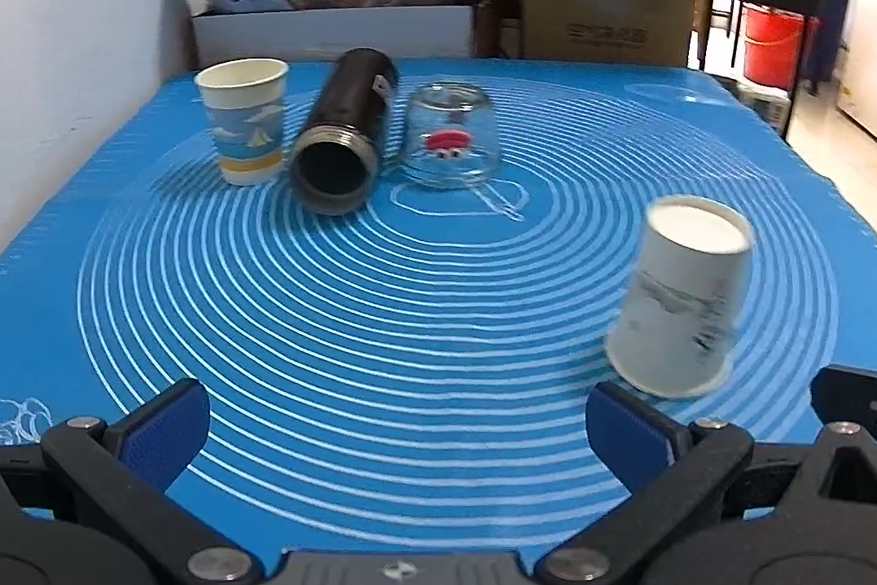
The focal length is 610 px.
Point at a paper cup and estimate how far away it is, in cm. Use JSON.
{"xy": [243, 94], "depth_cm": 42.4}
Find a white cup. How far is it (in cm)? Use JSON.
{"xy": [673, 333], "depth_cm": 26.0}
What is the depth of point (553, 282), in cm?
35.6
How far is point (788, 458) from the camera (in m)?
0.082
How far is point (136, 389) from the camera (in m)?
0.287
